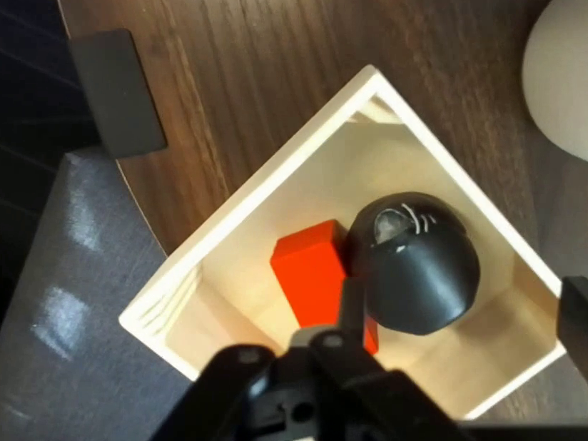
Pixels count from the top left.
For the dark bracket seen at (117, 93), the width is 2.7 centimetres.
